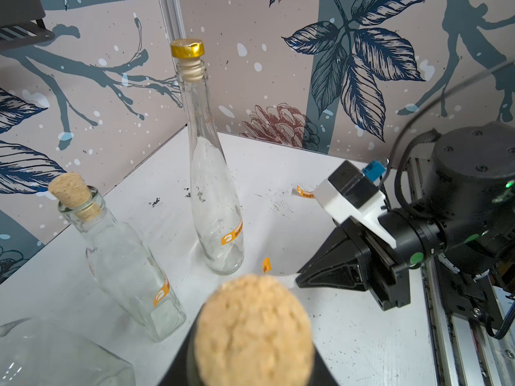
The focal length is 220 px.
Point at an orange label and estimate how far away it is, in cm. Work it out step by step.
Pixel: (231, 236)
Endpoints: (222, 244), (242, 225)
Apparent span = √((242 − 222)² + (244 − 225)²) = 28 px
Real span ≈ 4.1 cm
Depth = focal length × real span / apparent span = 220 × 4.1 / 28 = 32.2 cm
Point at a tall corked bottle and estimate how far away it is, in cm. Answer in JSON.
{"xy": [128, 274], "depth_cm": 21.7}
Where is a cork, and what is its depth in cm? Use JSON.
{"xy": [68, 188], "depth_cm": 16.2}
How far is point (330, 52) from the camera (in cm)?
52.2
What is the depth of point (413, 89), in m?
0.508
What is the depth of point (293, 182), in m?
0.565
